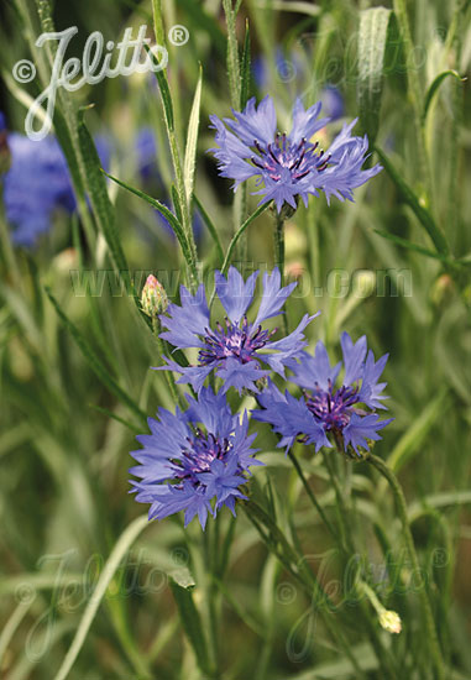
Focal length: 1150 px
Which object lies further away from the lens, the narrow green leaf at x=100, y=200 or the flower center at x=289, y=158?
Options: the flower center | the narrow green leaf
the narrow green leaf
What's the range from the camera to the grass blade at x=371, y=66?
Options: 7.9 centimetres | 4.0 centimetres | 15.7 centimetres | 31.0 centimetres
31.0 centimetres
